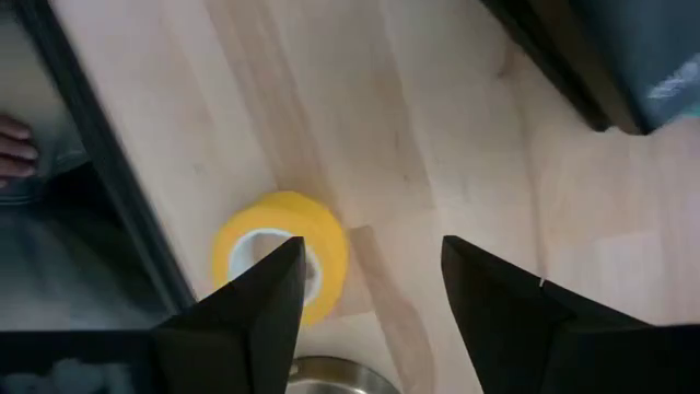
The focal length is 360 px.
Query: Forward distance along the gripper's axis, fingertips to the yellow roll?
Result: 4.5 cm
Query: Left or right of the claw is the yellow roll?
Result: left
